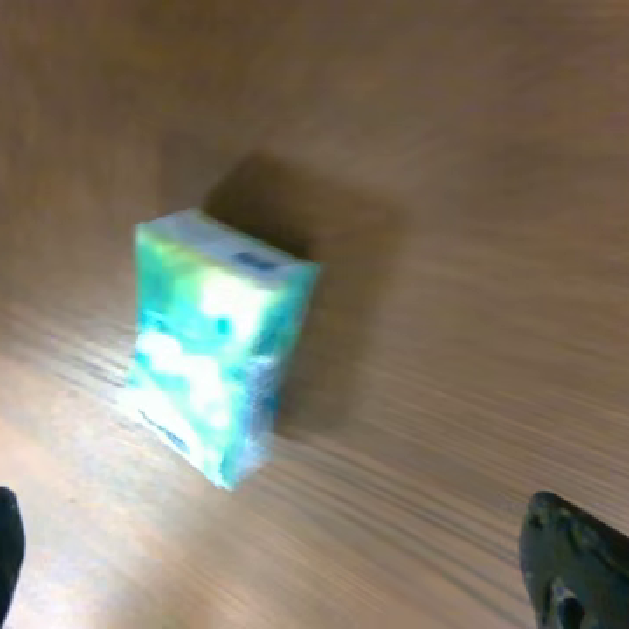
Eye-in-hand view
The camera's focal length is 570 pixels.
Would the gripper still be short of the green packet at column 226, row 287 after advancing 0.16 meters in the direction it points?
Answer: no
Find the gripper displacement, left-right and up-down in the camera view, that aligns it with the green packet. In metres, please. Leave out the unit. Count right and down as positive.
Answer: [-0.012, -0.014]
